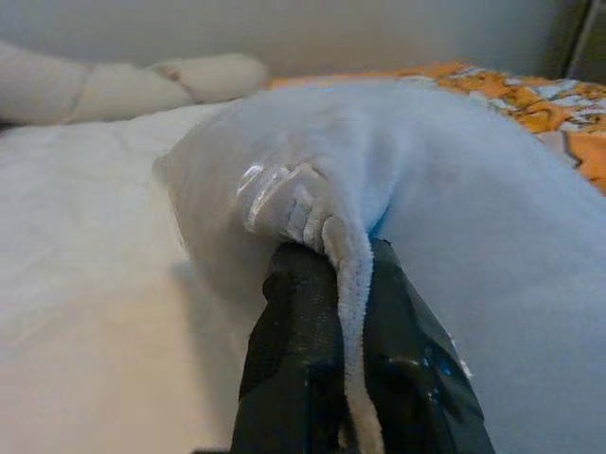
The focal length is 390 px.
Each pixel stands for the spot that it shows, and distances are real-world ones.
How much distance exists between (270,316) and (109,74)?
101.6cm

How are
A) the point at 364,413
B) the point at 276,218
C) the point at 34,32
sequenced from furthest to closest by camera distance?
1. the point at 34,32
2. the point at 276,218
3. the point at 364,413

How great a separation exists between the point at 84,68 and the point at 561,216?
103.3 cm

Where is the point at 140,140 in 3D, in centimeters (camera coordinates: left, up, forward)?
(33.8, 18.3, 78.9)

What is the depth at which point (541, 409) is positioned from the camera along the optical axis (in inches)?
3.06

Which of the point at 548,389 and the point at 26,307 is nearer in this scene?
the point at 548,389

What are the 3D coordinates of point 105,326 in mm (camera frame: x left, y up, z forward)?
(192, -92, 369)

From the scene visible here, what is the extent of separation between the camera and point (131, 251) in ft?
1.550

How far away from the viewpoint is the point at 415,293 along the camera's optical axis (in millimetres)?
68

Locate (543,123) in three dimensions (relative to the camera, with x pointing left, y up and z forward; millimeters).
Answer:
(-491, 222, 805)

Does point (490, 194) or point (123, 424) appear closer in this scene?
point (490, 194)

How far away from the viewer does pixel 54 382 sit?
32.0 cm

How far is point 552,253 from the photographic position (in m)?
0.100

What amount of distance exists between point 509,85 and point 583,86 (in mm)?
187

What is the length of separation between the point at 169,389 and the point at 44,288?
209 mm

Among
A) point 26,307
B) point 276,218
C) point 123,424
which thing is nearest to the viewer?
point 276,218

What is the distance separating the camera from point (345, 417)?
0.063 meters

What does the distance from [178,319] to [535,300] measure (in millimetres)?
344

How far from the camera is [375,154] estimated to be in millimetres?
112

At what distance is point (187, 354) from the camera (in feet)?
1.127

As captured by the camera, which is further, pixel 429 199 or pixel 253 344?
pixel 429 199

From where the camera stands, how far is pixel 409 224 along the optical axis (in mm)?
106

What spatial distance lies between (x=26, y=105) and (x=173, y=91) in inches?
12.00
